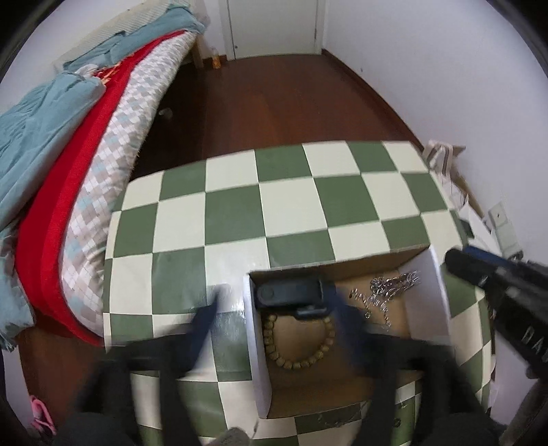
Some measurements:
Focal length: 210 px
Query: Say the depth of the surface at (197,138).
Result: 38.2 in
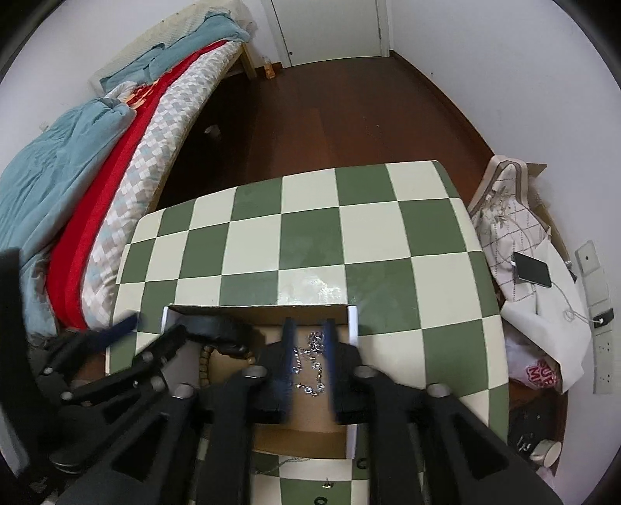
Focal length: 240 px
Query: Say the depth of the surface at (467,139).
Result: 34.9 in
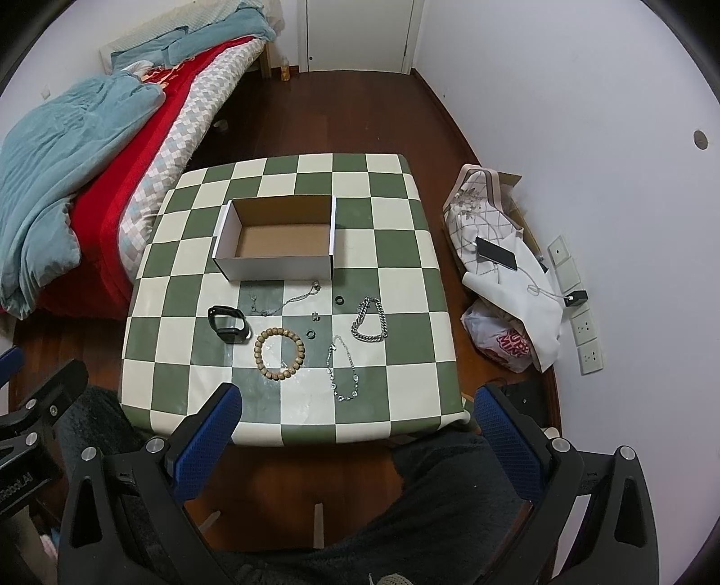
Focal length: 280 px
Query: Say the depth of the surface at (163,242).
Result: 17.7 in
